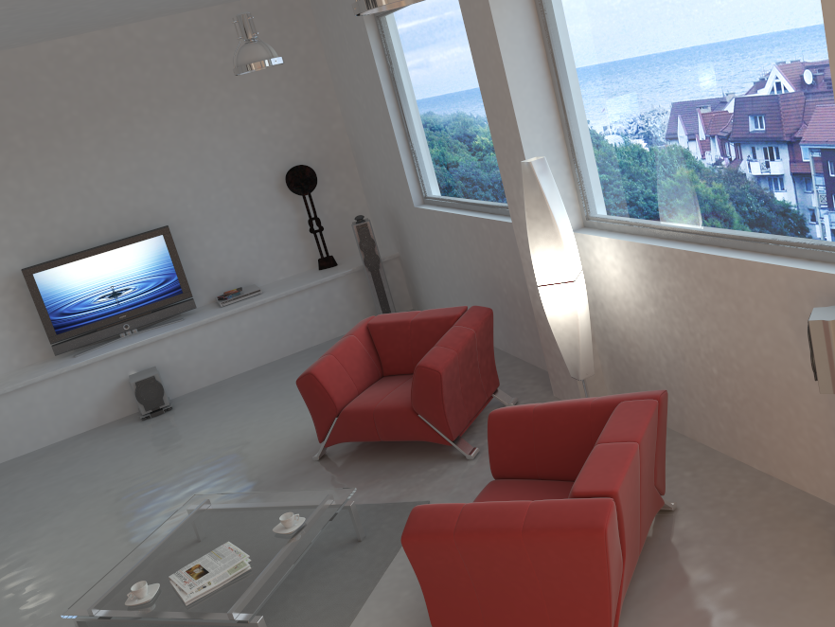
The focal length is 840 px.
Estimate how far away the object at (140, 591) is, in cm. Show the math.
Opposite edges: (125, 604), (159, 584)
Physical span: about 20.0 cm
Apparent span = sqrt((159 - 125)^2 + (604 - 584)^2) = 39 px
Distance = focal length * physical span / apparent span = 840 * 20.0 / 39 = 430.8 cm
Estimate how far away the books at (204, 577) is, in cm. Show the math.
Opposite edges: (177, 593), (247, 553)
Physical span: about 40.4 cm
Apparent span = sqrt((247 - 177)^2 + (593 - 553)^2) = 81 px
Distance = focal length * physical span / apparent span = 840 * 40.4 / 81 = 419.0 cm
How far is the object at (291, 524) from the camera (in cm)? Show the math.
Opposite edges: (272, 530), (305, 518)
Physical span: about 18.9 cm
Apparent span = sqrt((305 - 272)^2 + (530 - 518)^2) = 35 px
Distance = focal length * physical span / apparent span = 840 * 18.9 / 35 = 453.6 cm
